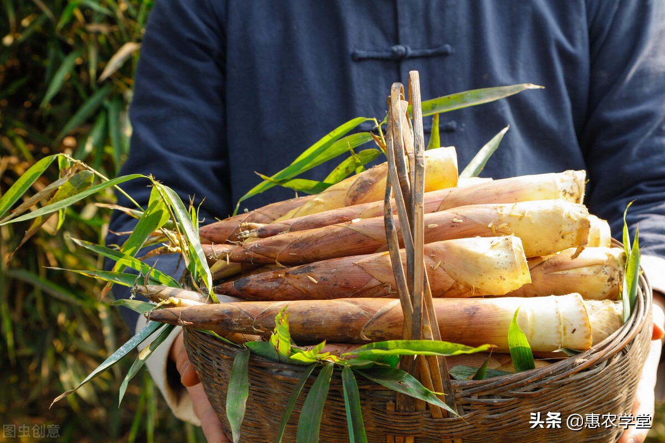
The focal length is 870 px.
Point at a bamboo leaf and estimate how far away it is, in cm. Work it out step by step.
Position in the image: (470, 99)
Edges: (381, 123), (543, 87)
Apparent size = √((543 - 381)² + (123 - 87)²) = 166 px
Actual size ≈ 15.5 cm
Distance from the camera = focal length · actual size / apparent size = 870 · 15.5 / 166 = 81.2 cm
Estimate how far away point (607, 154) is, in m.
0.98
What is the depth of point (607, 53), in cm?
98.1
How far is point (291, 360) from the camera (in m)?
0.65
